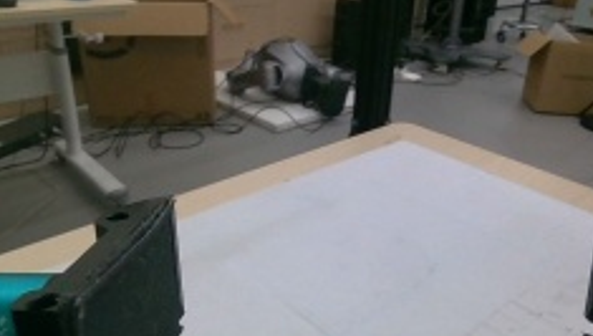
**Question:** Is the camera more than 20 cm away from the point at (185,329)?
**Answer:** yes

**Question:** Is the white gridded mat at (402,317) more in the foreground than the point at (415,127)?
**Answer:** yes

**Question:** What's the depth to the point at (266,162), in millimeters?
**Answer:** roughly 2149 mm

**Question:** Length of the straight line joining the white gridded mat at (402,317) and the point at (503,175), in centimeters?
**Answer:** roughly 30.6 cm

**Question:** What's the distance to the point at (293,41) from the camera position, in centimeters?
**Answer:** roughly 273.2 cm

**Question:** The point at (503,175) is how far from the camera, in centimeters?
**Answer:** roughly 62.7 cm

